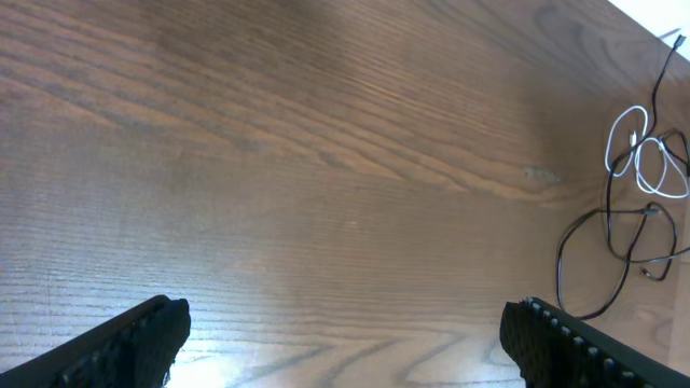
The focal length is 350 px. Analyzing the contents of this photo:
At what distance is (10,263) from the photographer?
238mm

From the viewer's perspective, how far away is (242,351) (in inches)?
12.39

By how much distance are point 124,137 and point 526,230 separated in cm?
48.8

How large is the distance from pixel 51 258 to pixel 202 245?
3.98 inches

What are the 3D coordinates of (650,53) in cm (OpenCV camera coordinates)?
(55.2, -25.7, 63.2)

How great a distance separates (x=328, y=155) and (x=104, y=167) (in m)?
0.185

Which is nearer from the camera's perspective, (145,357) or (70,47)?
(145,357)

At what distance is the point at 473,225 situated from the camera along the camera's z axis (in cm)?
44.3

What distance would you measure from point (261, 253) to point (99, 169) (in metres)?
0.142

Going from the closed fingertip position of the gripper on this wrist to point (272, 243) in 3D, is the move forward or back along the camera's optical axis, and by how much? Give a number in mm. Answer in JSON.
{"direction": "forward", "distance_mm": 227}

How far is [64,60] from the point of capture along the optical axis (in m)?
0.245

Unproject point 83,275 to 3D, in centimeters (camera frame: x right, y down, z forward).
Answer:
(-19.6, 6.0, 25.7)

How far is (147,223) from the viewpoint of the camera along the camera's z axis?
275 millimetres

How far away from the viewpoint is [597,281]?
0.587m

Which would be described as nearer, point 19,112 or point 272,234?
point 19,112

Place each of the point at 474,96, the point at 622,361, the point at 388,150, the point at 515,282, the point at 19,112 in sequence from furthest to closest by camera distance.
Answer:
the point at 515,282 > the point at 474,96 > the point at 388,150 > the point at 19,112 > the point at 622,361

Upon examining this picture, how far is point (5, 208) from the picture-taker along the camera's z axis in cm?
23.5

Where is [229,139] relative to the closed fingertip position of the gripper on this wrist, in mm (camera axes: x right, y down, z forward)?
(-101, -81, 205)

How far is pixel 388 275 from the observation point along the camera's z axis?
15.15 inches

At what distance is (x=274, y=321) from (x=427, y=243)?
0.191 m

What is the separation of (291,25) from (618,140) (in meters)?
0.588

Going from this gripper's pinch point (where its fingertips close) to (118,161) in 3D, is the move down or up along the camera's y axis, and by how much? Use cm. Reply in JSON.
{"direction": "up", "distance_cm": 5.9}

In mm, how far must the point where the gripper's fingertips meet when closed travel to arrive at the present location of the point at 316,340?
278

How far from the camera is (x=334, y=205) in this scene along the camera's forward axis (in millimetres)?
350

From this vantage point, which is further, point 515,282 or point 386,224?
point 515,282

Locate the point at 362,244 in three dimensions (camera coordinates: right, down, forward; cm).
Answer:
(1.6, 5.2, 36.8)

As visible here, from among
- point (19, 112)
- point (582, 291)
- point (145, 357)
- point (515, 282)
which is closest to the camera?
point (145, 357)
